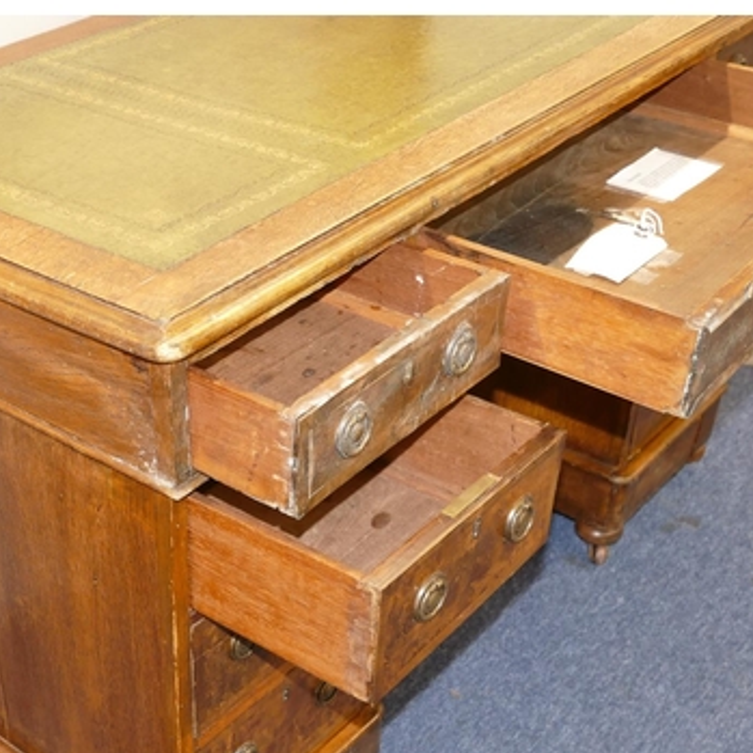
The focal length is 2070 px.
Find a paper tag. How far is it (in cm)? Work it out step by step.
Pixel: (663, 175)
Opposite edges: (607, 182), (721, 165)
Size in the image = √((721 − 607)² + (182 − 165)²) = 115 px
Actual size ≈ 14.0 cm
Depth = focal length × actual size / size in the image = 2070 × 14.0 / 115 = 252.0 cm
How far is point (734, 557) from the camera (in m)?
3.068
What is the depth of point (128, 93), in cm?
236.3
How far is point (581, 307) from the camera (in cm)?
214.9
